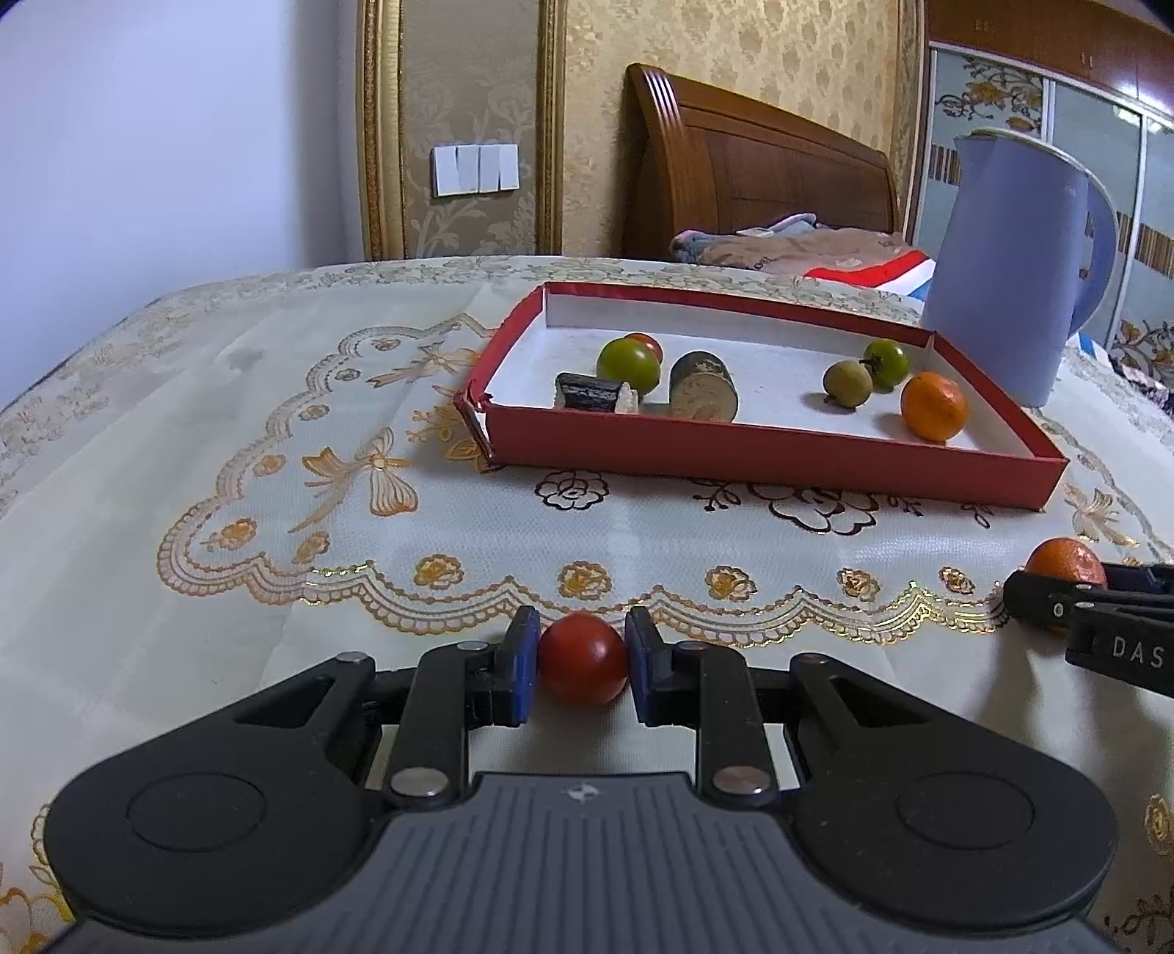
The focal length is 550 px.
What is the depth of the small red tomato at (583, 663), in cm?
14.5
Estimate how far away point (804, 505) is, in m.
0.238
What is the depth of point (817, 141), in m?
1.511
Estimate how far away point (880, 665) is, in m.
0.165
